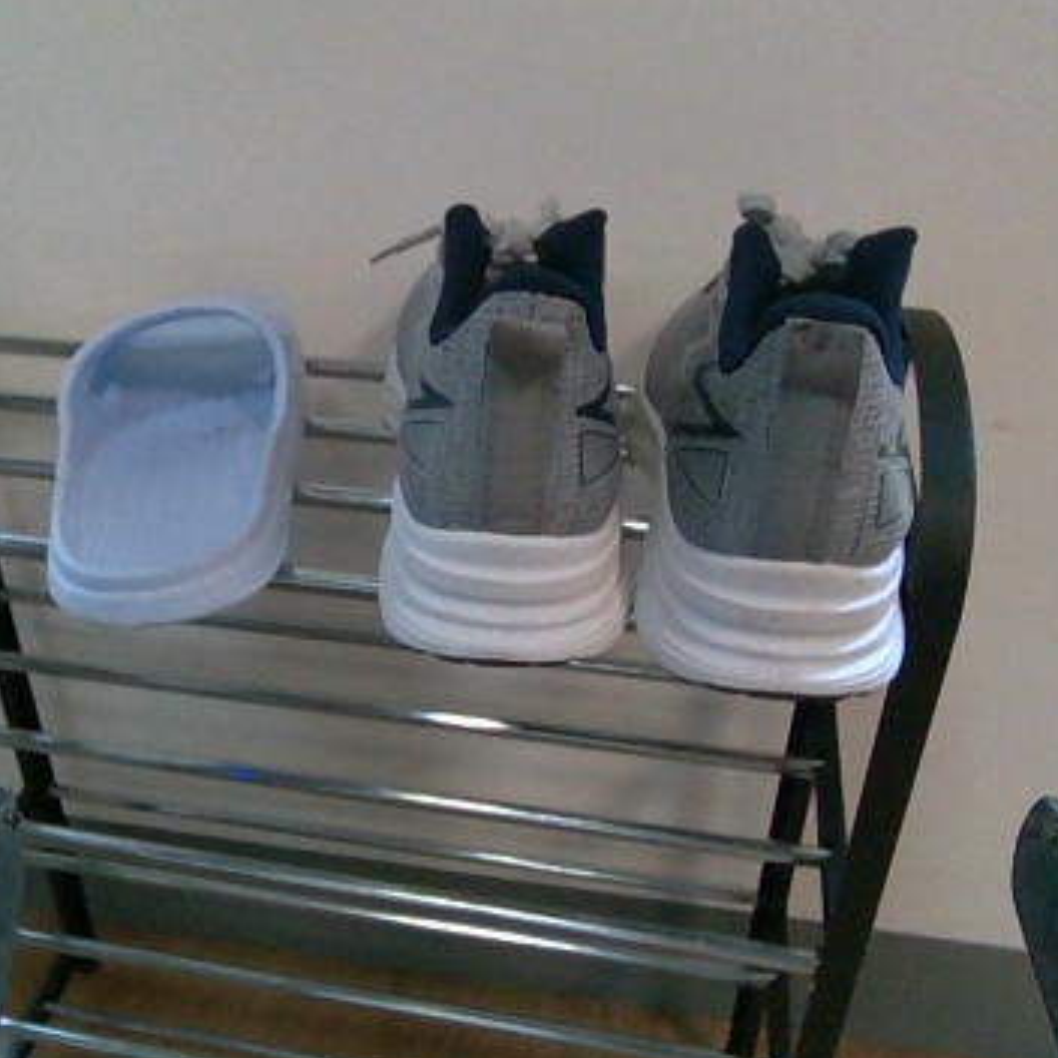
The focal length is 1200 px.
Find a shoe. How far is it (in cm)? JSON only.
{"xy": [503, 533], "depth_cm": 37.2}
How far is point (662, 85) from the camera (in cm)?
51.8
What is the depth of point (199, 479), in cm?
45.7
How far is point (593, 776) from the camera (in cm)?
74.1
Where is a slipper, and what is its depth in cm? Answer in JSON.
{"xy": [175, 398], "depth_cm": 49.4}
